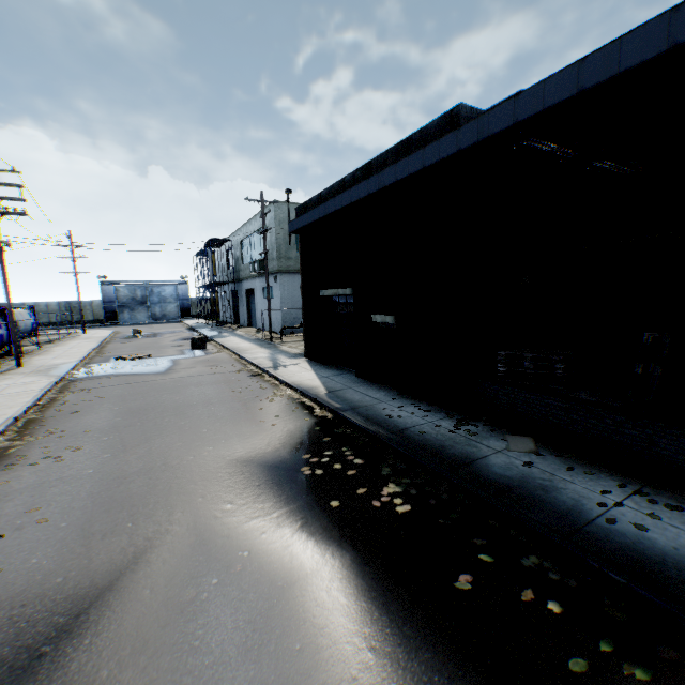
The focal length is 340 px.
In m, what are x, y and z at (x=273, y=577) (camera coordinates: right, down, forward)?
(-0.81, 2.77, 4.03)

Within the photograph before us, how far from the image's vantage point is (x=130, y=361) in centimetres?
1897

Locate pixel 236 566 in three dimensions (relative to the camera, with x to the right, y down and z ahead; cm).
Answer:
(-131, 276, 421)

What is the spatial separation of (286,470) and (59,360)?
19165 mm

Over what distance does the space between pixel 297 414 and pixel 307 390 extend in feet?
5.82

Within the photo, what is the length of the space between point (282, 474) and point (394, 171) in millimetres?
6840

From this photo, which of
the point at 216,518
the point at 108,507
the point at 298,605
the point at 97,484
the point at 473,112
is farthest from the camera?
the point at 473,112

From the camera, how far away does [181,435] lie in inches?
329

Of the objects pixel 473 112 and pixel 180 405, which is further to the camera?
pixel 180 405

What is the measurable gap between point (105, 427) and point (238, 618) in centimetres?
758

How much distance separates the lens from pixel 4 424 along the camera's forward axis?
29.4 feet

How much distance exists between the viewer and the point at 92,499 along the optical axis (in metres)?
5.76

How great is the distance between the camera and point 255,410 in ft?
32.8

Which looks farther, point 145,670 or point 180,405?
point 180,405

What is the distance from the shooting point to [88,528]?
16.5 ft

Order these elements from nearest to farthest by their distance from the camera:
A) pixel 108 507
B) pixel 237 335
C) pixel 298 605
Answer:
pixel 298 605 < pixel 108 507 < pixel 237 335

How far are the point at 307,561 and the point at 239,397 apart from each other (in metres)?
7.74

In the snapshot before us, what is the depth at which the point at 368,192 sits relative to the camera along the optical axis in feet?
28.4

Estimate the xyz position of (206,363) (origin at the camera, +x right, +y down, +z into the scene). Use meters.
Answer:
(-7.00, 1.07, 17.58)

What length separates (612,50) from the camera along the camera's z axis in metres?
4.09

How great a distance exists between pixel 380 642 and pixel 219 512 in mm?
3061

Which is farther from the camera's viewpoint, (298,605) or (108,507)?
(108,507)

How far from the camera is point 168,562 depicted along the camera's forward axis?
4316mm
